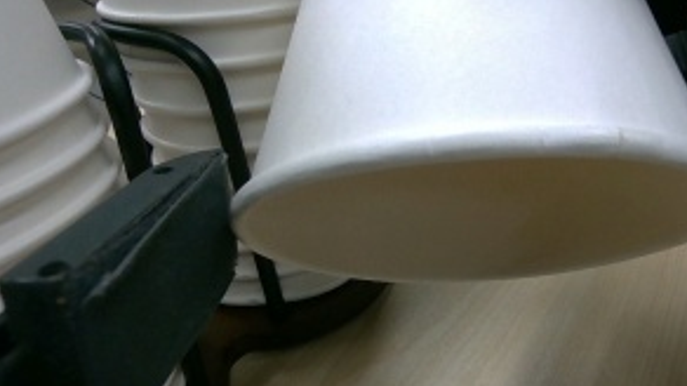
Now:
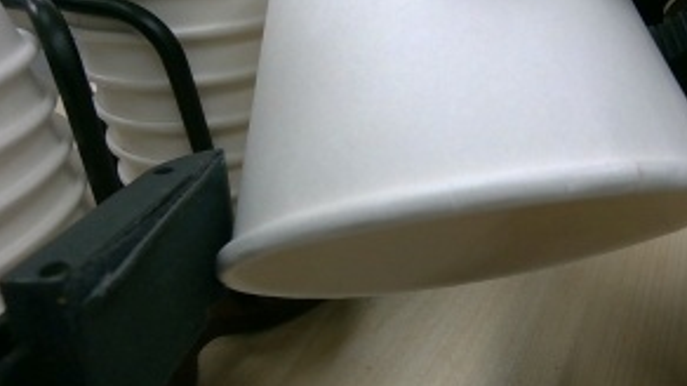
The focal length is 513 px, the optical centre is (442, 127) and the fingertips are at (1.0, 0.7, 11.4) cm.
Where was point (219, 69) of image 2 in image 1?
[256, 97]
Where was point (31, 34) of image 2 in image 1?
[88, 64]
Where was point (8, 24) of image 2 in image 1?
[68, 56]
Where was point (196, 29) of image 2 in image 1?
[235, 59]
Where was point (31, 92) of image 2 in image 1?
[87, 120]
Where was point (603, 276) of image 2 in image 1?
[632, 307]
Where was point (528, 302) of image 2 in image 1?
[554, 330]
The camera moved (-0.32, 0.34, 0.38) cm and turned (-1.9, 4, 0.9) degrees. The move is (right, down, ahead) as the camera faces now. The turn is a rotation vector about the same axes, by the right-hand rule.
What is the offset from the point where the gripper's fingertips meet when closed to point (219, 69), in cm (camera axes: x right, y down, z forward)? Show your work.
Same point in image 1: (256, 97)
Lens distortion: small
Corrected for the turn = (256, 97) rotated by (1.9, -4, -0.9) degrees = (213, 82)
Parallax in y = 82 - 69 = 13 px
Pixels from centre = 82 - 127 = -45 px
Depth = (focal length × move down - pixels from centre × move ahead) / parallax = (513 × 0.34 - (-45) × 0.38) / 13 = (174.42 - (-17.1)) / 13 = 191.52 / 13 = 14.7 cm
Right of the camera = (x - centre x) × depth / focal length = (219 - 442) × 14.7 / 513 = -6.4 cm
Down from the camera = (y - centre y) × depth / focal length = (69 - 127) × 14.7 / 513 = -1.7 cm
From the fingertips = (right, down, depth) - fingertips = (-6.4, -1.7, 14.7) - (1.0, 0.7, 11.4) = (-7.4, -2.4, 3.3) cm
Would closing now pinch that exact spot? no
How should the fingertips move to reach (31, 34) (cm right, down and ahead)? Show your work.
Same point in image 1: (88, 64)
Lens distortion: small
Corrected for the turn = (88, 64) rotated by (1.9, -4, -0.9) degrees = (29, 49)
Parallax in y = 49 - 34 = 15 px
Pixels from centre = 49 - 127 = -78 px
Depth = (focal length × move down - pixels from centre × move ahead) / parallax = (513 × 0.34 - (-78) × 0.38) / 15 = (174.42 - (-29.64)) / 15 = 204.06 / 15 = 13.6 cm
Right of the camera = (x - centre x) × depth / focal length = (31 - 442) × 13.6 / 513 = -10.9 cm
Down from the camera = (y - centre y) × depth / focal length = (34 - 127) × 13.6 / 513 = -2.5 cm
From the fingertips = (right, down, depth) - fingertips = (-10.9, -2.5, 13.6) - (1.0, 0.7, 11.4) = (-11.9, -3.2, 2.2) cm
Would closing now pinch that exact spot? no
